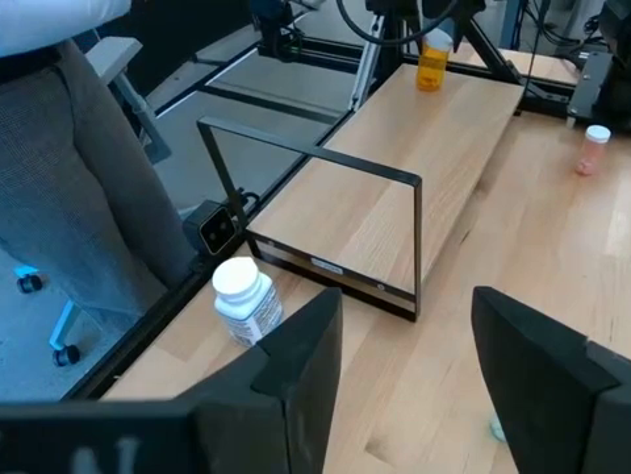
<question>Pushing the white round bottle cap at (237, 271) away from the orange white-capped bottle at (593, 149): right or left, camera view?</question>
<answer>left</answer>
<question>To swap the places of the orange white-capped bottle at (593, 149) and the white round bottle cap at (237, 271), which way in the image must the orange white-capped bottle at (593, 149) move, left or right?</question>
<answer>left</answer>
<question>Printing this photo line by line beginning at the top, would the orange white-capped bottle at (593, 149) start printing later than the white round bottle cap at (237, 271)?</question>
<answer>no</answer>
<question>With image rows numbered from the top starting at zero, is the row number of the white round bottle cap at (237, 271) smaller than that of the orange white-capped bottle at (593, 149)?</question>
<answer>no</answer>
